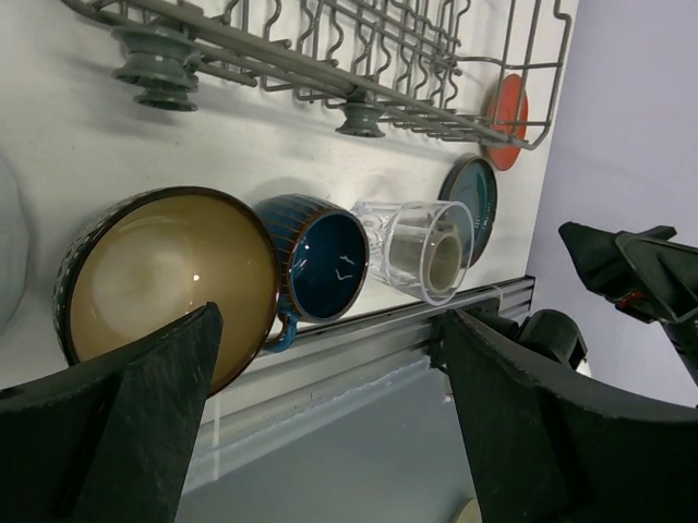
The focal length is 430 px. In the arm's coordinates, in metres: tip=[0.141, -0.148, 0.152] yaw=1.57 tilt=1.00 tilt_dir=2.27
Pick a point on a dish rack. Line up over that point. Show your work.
Dish rack: at (398, 75)
Where the gripper would land: (141, 244)
Error right in the picture ≈ 0.241 m
Error up in the picture ≈ 0.109 m
Picture right, in the arm's axes = (cos(yaw), sin(yaw)) = (cos(1.57), sin(1.57)) = (0.001, 1.000)
Picture up, in the arm's axes = (-sin(yaw), cos(yaw)) = (-1.000, 0.001)
Move = error right × picture right + error up × picture up = 0.241 × (0.001, 1.000) + 0.109 × (-1.000, 0.001) = (-0.109, 0.241) m
New position = tip + move = (0.141, -0.148) + (-0.109, 0.241) = (0.032, 0.093) m
Length of the move = √((-0.109)² + 0.241²) = 0.265 m
Lined up before the move (within 0.02 m)? 0.265 ≥ 0.02, so no
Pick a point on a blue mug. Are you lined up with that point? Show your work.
Blue mug: at (319, 239)
Where the gripper would land: (141, 244)
Error right in the picture ≈ 0.122 m
Error up in the picture ≈ -0.016 m
Picture right, in the arm's axes = (cos(yaw), sin(yaw)) = (cos(1.57), sin(1.57)) = (0.001, 1.000)
Picture up, in the arm's axes = (-sin(yaw), cos(yaw)) = (-1.000, 0.001)
Move = error right × picture right + error up × picture up = 0.122 × (0.001, 1.000) + (-0.016) × (-1.000, 0.001) = (0.016, 0.122) m
New position = tip + move = (0.141, -0.148) + (0.016, 0.122) = (0.157, -0.026) m
Length of the move = √(0.016² + 0.122²) = 0.123 m
Lined up (within 0.02 m)? 0.123 ≥ 0.02, so no
